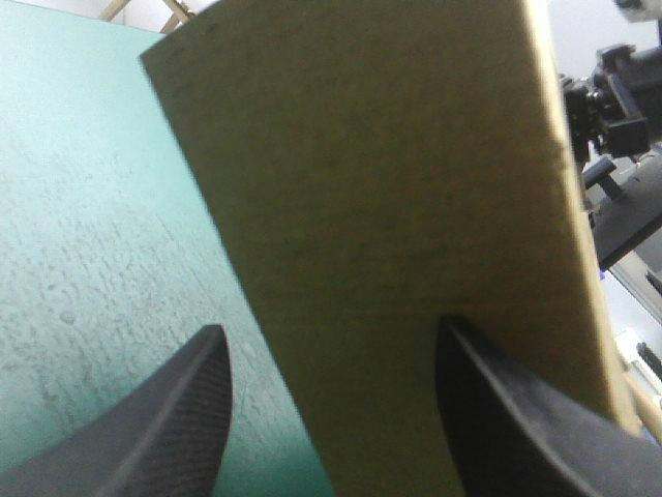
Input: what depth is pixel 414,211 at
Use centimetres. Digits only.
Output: 11
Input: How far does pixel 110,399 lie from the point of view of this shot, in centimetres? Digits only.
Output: 32
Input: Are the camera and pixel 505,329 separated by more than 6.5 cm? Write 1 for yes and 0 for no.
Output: 1
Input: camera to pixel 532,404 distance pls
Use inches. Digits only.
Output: 3
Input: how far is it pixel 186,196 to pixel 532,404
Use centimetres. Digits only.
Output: 47
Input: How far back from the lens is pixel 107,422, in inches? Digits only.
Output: 3
